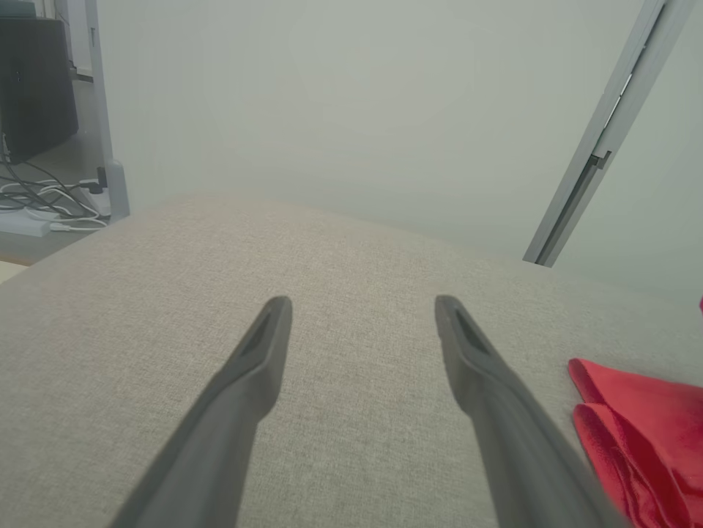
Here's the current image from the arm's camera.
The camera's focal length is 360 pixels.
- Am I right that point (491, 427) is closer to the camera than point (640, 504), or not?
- Yes
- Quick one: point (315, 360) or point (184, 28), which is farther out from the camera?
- Point (184, 28)
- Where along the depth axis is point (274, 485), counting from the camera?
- 17.5 cm
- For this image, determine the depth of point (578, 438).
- 21.4 cm
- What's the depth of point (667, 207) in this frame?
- 65.4 cm
